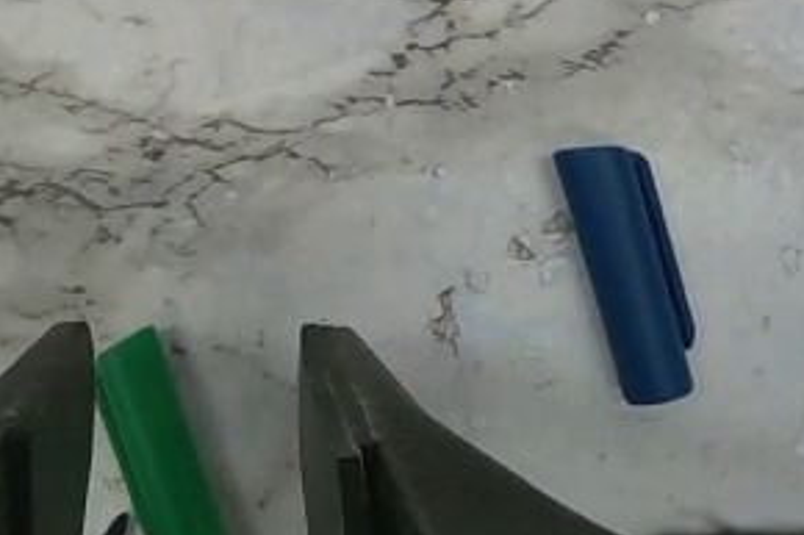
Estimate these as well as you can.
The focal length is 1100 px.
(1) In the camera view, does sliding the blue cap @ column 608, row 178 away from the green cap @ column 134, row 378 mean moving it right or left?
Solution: Right
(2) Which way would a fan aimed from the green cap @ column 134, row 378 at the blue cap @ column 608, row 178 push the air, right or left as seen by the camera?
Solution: Right
